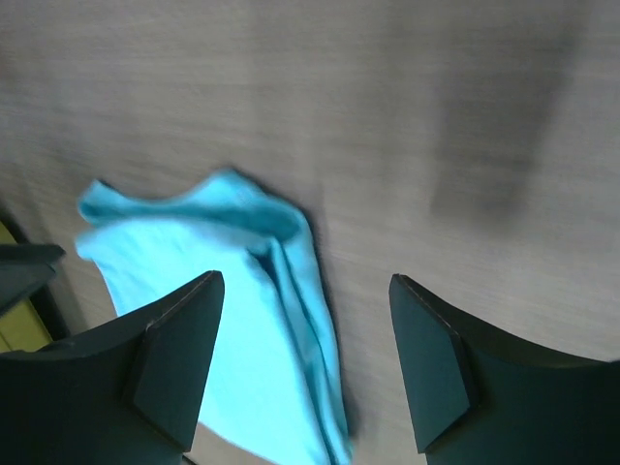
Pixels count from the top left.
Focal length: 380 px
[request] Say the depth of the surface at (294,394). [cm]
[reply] Approximately 23.5 cm.
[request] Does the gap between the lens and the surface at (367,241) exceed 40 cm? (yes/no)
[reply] No.
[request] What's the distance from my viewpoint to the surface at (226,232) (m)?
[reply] 0.222 m, roughly.
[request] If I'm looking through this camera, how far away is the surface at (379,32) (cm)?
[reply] About 15.1 cm.
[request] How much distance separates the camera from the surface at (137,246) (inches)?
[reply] Roughly 11.3 in from the viewpoint.
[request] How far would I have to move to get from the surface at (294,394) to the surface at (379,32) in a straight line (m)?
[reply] I'd say 0.203 m.
